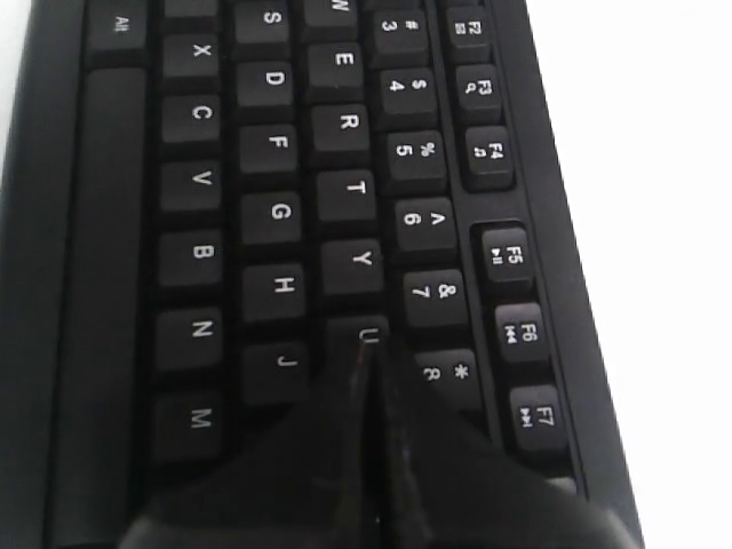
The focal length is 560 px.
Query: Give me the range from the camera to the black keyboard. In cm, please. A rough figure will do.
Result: 14 cm from the camera.
